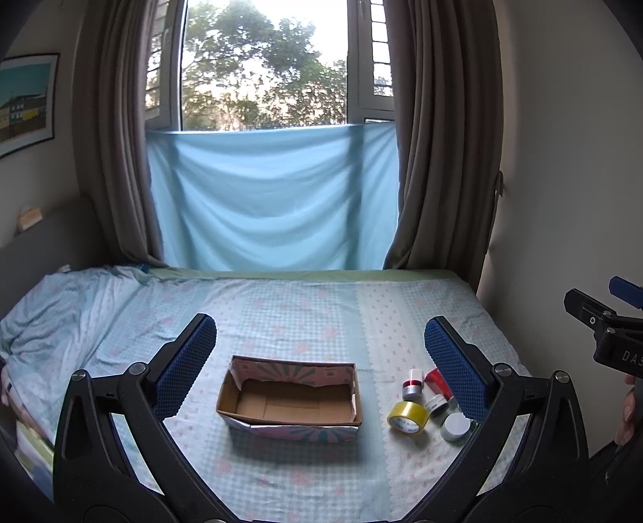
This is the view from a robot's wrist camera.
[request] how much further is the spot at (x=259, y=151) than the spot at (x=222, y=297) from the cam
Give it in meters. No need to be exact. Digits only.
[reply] 0.15
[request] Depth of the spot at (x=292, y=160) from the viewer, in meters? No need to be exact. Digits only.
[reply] 1.08
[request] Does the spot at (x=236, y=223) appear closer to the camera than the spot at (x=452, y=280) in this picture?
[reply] nope
